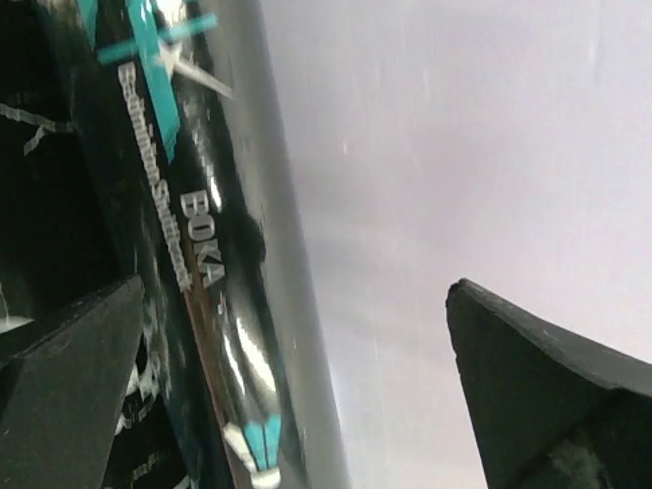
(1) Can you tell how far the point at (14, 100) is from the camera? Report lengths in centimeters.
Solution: 15.3 centimeters from the camera.
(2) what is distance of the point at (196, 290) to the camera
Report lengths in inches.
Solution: I'd say 6.0 inches.
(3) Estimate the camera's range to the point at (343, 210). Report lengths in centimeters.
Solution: Maybe 19.6 centimeters.
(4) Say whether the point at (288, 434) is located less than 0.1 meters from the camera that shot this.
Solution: No.
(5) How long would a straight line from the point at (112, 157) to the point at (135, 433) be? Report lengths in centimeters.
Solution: Just about 12.4 centimeters.
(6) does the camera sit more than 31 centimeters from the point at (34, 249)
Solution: No.
